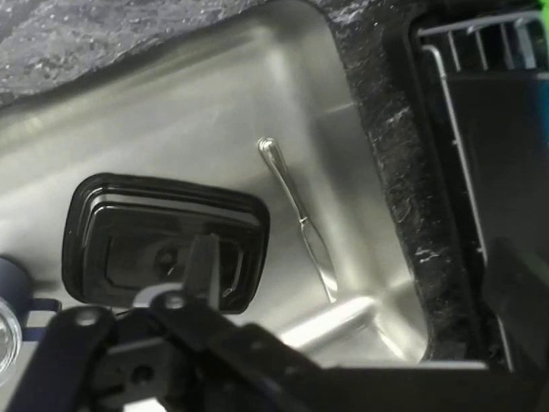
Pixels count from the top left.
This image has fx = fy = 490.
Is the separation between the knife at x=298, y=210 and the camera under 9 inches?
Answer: No.
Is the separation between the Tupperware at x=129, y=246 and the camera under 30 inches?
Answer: Yes.
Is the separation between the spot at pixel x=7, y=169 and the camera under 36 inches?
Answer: Yes.
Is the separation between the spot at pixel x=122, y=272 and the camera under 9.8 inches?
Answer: No.
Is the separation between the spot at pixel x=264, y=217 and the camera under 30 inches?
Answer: Yes.
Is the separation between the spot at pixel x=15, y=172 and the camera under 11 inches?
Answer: No.
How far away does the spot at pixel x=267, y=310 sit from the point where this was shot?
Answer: Roughly 24.2 inches from the viewpoint.
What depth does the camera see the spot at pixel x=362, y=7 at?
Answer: 16.0 inches from the camera.
